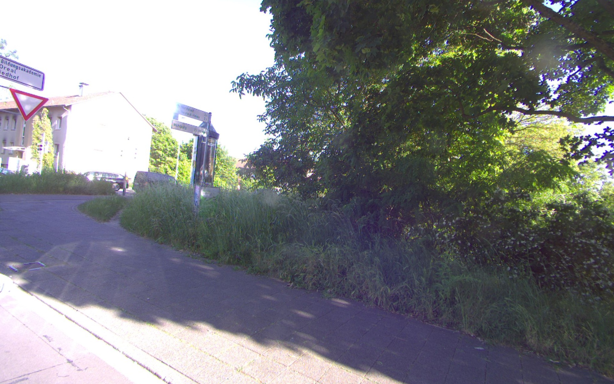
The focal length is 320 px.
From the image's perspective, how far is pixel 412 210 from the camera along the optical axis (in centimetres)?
701

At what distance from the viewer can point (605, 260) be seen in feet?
17.0

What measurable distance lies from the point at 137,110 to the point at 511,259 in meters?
41.8

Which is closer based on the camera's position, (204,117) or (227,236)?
(227,236)

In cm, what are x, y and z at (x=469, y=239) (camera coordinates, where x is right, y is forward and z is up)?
(337, 660, -79)

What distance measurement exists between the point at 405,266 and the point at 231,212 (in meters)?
3.62

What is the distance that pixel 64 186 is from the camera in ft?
43.2

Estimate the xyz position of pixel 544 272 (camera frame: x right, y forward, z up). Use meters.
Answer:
(5.12, 6.84, -1.50)

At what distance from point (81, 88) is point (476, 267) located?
150 ft

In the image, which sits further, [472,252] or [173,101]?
[173,101]

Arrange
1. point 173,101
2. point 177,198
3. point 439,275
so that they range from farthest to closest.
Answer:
point 177,198
point 173,101
point 439,275

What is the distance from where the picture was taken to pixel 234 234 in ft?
21.0

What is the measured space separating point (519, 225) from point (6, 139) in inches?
2055

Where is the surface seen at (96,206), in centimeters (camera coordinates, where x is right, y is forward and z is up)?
(-656, 976, -16)

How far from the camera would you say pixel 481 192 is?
22.0 feet

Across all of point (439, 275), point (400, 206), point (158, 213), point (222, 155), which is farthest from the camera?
point (222, 155)

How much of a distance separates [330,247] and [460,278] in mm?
2026

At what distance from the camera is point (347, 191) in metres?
7.96

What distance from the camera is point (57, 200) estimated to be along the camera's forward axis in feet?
35.8

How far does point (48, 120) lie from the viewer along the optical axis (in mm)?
28536

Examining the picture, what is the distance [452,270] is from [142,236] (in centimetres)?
664

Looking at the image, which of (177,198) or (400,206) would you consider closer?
(400,206)

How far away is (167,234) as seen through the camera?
7.14 m
